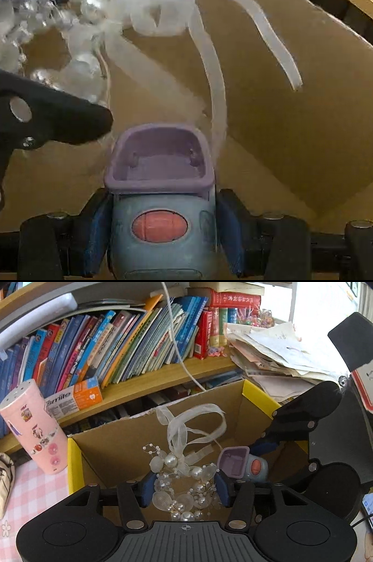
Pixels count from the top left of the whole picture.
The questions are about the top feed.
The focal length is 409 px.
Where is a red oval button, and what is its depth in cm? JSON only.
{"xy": [159, 229], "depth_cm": 11.5}
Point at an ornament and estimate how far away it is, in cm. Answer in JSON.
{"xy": [77, 11], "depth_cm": 14.8}
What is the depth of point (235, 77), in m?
0.210
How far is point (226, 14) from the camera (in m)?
0.190
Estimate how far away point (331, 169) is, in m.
0.196
